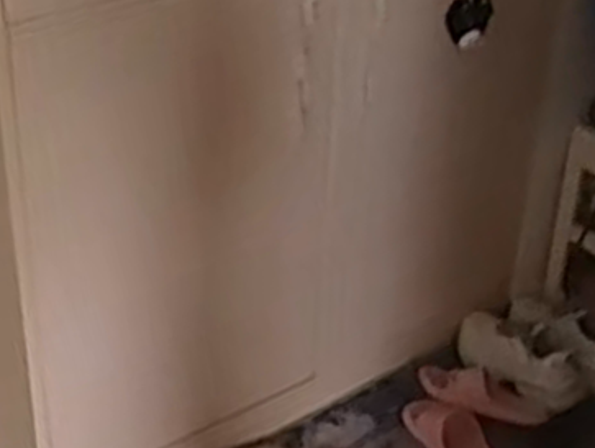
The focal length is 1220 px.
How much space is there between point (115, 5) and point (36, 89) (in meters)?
0.130

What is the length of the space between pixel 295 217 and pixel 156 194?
248 millimetres

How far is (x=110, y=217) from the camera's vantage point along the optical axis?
1.534 meters

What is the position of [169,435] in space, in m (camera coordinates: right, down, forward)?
(-0.188, 0.311, 1.776)

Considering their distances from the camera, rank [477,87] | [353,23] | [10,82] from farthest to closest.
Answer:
1. [477,87]
2. [353,23]
3. [10,82]

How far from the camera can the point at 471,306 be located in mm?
2048

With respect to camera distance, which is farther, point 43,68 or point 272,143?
point 272,143

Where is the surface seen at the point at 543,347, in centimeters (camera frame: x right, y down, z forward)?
(39.3, 19.7, 194.5)

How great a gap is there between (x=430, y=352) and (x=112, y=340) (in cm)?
62.1

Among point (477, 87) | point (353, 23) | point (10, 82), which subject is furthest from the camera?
point (477, 87)

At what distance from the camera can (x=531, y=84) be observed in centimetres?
181.8

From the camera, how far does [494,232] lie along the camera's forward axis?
1.970m

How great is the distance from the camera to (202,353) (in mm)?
1749

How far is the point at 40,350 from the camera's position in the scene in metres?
1.561

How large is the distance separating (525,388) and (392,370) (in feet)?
0.713

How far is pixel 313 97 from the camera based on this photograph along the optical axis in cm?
164.8

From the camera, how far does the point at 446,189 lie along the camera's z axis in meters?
1.878

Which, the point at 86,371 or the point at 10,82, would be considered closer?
the point at 10,82

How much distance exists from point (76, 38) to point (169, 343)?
0.498 meters

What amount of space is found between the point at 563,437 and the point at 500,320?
0.777ft

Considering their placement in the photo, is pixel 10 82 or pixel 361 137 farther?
pixel 361 137

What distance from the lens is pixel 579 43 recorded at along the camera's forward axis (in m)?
1.777

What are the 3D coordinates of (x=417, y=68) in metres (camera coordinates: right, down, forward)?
(0.166, -0.215, 1.699)
